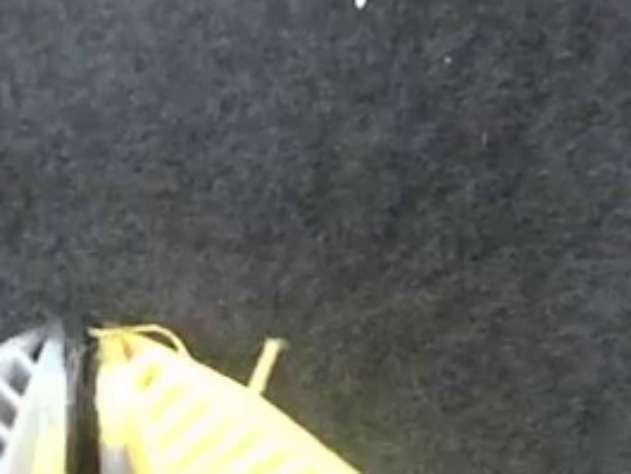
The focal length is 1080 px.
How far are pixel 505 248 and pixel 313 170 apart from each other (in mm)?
29

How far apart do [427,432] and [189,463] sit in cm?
5.8

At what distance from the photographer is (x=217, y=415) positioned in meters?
0.11

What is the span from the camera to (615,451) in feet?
0.54

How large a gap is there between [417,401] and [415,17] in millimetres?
54

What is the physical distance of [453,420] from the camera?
15.8cm

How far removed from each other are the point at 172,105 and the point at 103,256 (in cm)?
2.2

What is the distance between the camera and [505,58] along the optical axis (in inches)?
5.55

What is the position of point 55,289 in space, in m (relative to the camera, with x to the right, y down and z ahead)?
(-0.034, 0.007, 0.141)

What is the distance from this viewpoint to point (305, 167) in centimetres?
14.1

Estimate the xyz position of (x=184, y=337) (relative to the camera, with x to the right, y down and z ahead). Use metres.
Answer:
(-0.018, 0.013, 0.146)

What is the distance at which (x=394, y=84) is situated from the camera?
139 millimetres

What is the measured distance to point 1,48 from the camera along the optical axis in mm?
129

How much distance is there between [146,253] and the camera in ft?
0.46

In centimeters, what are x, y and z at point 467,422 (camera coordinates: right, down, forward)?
(2.1, 2.6, 15.8)

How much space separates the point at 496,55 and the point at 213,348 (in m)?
0.05

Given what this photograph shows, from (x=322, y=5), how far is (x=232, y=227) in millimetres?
31

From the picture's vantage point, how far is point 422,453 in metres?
0.16
